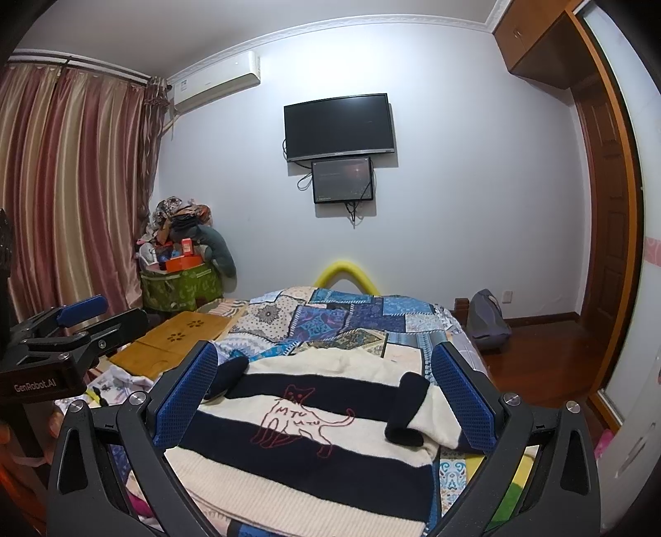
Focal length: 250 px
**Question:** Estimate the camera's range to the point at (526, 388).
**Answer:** 0.958 metres

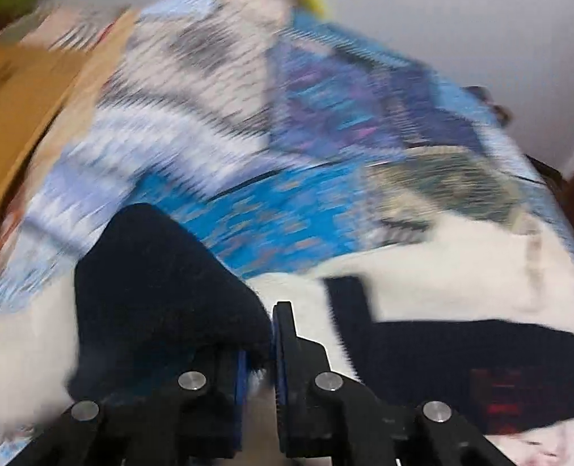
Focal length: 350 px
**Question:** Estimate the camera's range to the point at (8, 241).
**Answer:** 0.241 metres

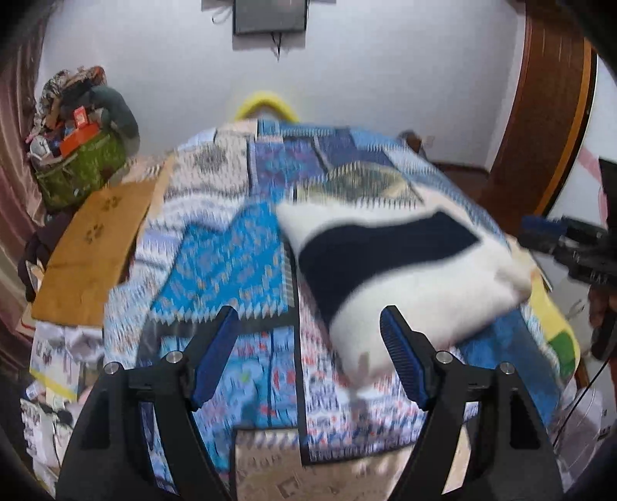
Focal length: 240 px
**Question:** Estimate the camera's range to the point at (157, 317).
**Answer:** 0.267 metres

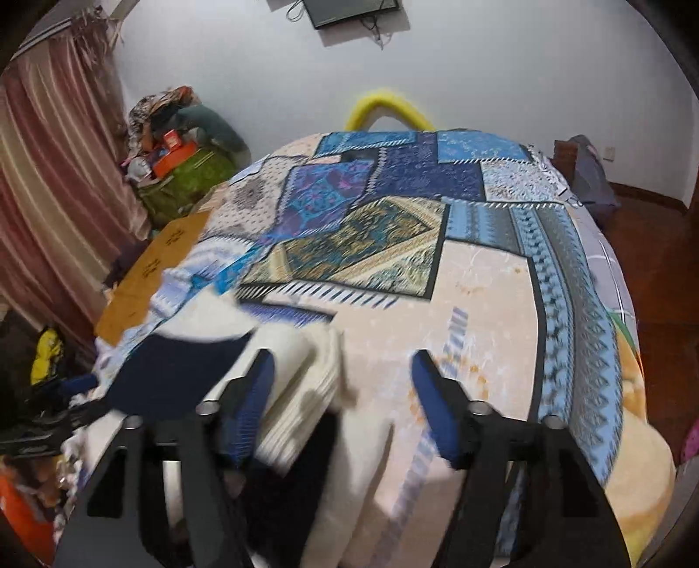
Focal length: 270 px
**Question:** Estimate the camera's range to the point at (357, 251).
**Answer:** 0.278 metres

